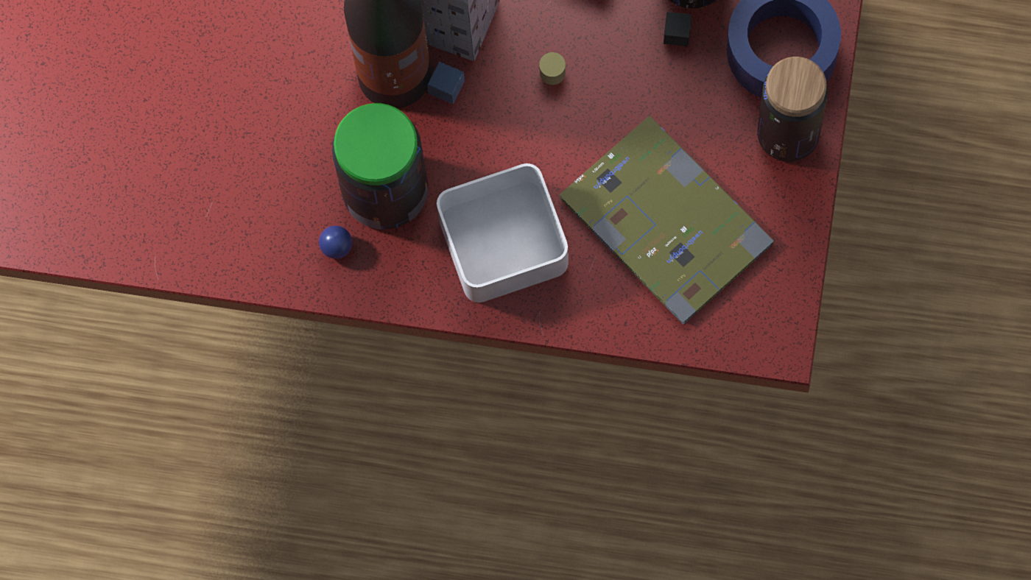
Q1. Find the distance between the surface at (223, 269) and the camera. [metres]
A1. 3.26 m

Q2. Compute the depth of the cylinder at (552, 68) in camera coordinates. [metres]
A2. 3.29 m

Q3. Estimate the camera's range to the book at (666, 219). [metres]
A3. 3.26 m

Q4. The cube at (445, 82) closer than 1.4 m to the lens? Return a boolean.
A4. false

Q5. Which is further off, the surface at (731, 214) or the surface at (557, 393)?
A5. the surface at (557, 393)

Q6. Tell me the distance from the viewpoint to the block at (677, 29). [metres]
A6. 3.30 m

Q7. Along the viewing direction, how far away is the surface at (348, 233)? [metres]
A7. 3.25 m

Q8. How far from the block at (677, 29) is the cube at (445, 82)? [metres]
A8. 0.24 m

